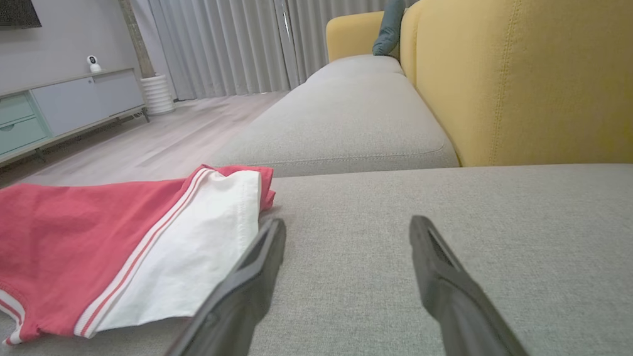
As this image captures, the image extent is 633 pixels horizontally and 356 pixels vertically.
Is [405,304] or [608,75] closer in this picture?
[405,304]

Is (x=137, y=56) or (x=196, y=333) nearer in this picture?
(x=196, y=333)

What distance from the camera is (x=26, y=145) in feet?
6.689

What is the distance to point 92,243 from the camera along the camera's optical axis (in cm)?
27.9

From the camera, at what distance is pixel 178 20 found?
3.791 meters

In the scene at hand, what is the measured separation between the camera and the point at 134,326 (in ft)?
0.757

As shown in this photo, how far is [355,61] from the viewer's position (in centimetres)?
217.7

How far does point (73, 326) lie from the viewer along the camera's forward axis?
21.6cm

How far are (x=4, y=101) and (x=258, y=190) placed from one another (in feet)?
8.074

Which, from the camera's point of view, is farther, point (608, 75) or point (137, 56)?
point (137, 56)

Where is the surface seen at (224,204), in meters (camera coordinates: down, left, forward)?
(0.023, 0.079, 0.273)

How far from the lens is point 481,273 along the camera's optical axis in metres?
0.217

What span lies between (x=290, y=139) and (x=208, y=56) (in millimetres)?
3668

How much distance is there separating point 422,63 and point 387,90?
289 mm

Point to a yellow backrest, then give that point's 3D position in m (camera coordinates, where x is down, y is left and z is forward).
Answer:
(537, 64), at (-0.171, -0.331, 0.444)

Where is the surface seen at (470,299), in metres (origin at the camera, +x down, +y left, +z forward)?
(0.028, -0.035, 0.066)

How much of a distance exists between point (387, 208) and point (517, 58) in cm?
34.1

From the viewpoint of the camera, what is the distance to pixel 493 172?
1.258 ft

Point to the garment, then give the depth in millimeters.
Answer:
(98, 246), 275 millimeters
